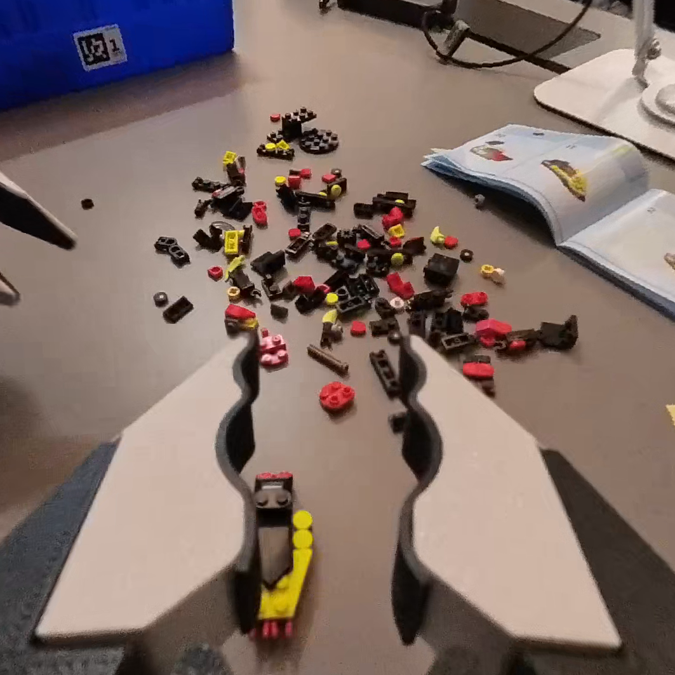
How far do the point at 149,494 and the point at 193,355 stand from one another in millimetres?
201

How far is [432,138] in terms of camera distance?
433 millimetres

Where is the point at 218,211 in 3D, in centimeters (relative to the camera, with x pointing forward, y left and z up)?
(36.4, 8.3, 8.5)

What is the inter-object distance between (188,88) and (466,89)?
0.839 feet

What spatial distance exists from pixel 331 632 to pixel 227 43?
1.804 feet

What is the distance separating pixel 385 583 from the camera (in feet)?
0.637

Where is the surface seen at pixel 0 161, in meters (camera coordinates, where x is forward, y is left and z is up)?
(0.407, 0.260, 0.133)

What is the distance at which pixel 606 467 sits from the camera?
229mm

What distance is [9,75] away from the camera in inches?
17.67

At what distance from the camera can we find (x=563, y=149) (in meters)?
0.379

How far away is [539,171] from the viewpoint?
356mm

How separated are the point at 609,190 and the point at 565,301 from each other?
4.18 inches

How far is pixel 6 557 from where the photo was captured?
0.069 m

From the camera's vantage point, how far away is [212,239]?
13.14 inches

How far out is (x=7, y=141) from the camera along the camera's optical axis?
0.427 meters

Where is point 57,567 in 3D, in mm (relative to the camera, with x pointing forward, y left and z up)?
(67, 39, -32)
